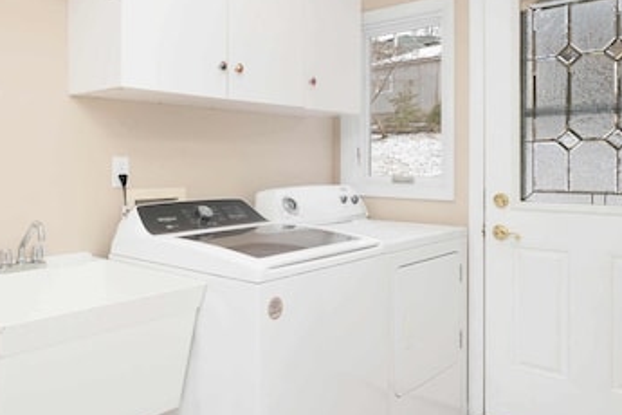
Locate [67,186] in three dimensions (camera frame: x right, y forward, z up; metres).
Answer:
(-0.89, 1.88, 0.07)

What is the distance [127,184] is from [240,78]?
2.05 feet

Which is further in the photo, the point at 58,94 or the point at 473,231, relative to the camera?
the point at 473,231

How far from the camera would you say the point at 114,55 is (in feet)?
5.51

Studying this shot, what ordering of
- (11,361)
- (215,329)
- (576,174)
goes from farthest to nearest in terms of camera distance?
(576,174) → (215,329) → (11,361)

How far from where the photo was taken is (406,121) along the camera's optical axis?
302cm

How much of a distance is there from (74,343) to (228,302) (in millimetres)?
454

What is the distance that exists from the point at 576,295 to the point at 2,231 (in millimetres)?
2342

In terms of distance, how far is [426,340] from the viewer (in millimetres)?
2419

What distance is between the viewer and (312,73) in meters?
2.49

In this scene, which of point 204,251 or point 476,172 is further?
point 476,172

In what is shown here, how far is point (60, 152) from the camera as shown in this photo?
1.85 meters

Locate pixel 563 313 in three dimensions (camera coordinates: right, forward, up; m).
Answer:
(1.07, 2.64, -0.44)

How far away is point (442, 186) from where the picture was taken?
291 cm

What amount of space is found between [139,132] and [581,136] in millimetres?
1897

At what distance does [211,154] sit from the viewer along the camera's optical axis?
8.15 feet

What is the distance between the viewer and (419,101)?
9.76ft

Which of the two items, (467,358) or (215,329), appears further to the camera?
(467,358)

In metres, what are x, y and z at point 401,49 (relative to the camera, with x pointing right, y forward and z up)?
(0.47, 3.01, 0.87)

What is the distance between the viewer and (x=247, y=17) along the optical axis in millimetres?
2108

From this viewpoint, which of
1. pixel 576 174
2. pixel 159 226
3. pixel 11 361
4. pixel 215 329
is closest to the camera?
pixel 11 361

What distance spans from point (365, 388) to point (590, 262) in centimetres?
121

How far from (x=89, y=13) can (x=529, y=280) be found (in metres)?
2.21
